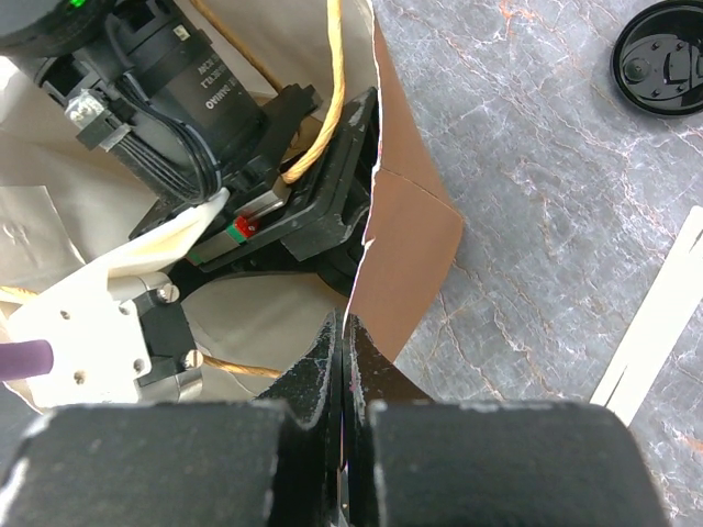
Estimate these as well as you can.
[request] Who's farther from the camera here, pixel <334, 378> or pixel <521, 78>?
[reply] pixel <521, 78>
[request] What is the Euclidean distance between pixel <331, 322> and pixel <521, 78>?
[reply] 32.5 centimeters
[request] does pixel <531, 201> exceed 15 centimeters in distance from the camera
[reply] yep
[request] Please compute the straight-line distance between pixel <419, 99> and pixel <531, 201>.
[reply] 13.0 centimeters
[request] How far into the scene is pixel <331, 322>, counting from the camera?
[reply] 13.3 centimeters
[request] Please verify whether the lens is less than 74 centimeters from pixel <481, 161>.
[reply] yep
[request] For the log: distance between pixel <481, 161> and pixel <334, 378>?
[reply] 31.6 centimeters
[request] What is the depth value of pixel <627, 233>?
[reply] 34.7 centimeters
